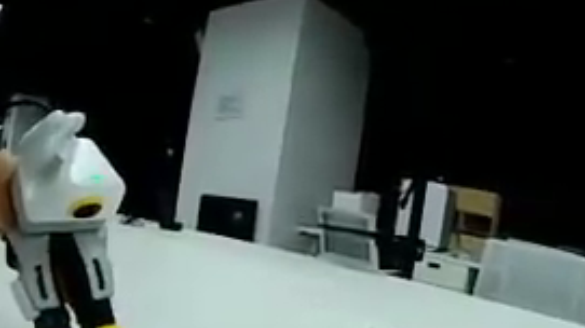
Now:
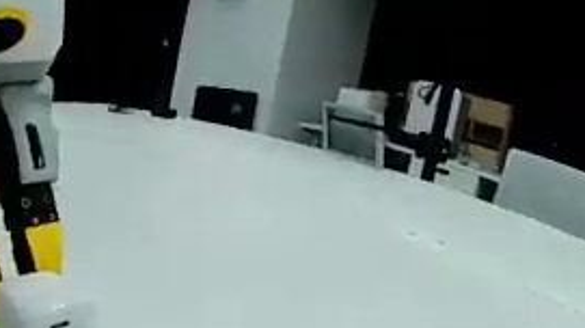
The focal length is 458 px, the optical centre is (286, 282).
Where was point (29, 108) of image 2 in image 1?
[93, 247]
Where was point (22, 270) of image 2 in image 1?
out of view
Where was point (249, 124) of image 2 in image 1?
[250, 231]
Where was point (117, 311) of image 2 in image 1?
out of view
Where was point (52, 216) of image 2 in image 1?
[111, 320]
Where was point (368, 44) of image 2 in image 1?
[360, 145]
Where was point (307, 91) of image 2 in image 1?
[304, 195]
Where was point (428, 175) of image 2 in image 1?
[406, 274]
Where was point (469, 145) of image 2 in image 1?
[460, 236]
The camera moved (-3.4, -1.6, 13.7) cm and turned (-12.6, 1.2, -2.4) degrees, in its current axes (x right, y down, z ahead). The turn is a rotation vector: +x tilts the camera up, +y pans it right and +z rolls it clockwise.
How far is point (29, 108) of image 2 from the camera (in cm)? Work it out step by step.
Match in image 1: (93, 247)
Lens distortion: too large to triangulate
Estimated depth ≈ 19.5 cm
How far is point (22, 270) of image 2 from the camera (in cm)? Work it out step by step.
Match in image 1: out of view, so can't triangulate
Estimated depth ≈ 19.2 cm
